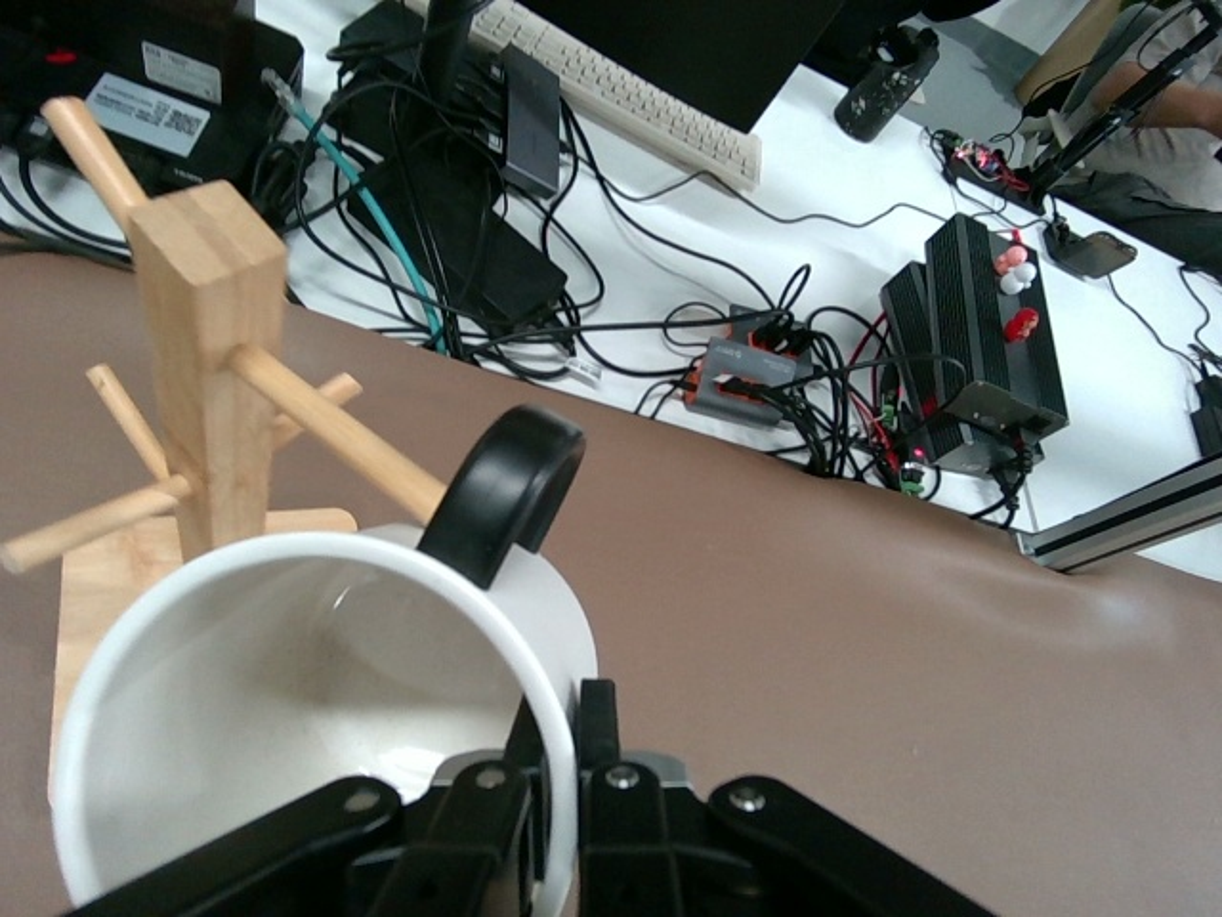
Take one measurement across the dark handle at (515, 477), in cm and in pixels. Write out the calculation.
Real size ≈ 3.7 cm
Edge pixels: (463, 573), (550, 414)
Apparent size = √((550 − 463)² + (573 − 414)²) = 181 px
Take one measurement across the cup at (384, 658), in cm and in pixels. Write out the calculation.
Real size ≈ 9.8 cm
Edge pixels: (95, 652), (595, 663)
Apparent size = √((595 − 95)² + (663 − 652)²) = 500 px
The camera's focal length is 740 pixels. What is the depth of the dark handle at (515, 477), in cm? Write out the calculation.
Depth = focal length × real size / apparent size = 740 × 3.7 / 181 = 15.1 cm
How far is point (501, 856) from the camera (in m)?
0.096
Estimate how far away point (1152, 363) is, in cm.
111.3
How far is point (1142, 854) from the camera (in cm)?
65.4
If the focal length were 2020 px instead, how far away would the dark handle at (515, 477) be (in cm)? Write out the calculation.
Depth = focal length × real size / apparent size = 2020 × 3.7 / 181 = 41.3 cm
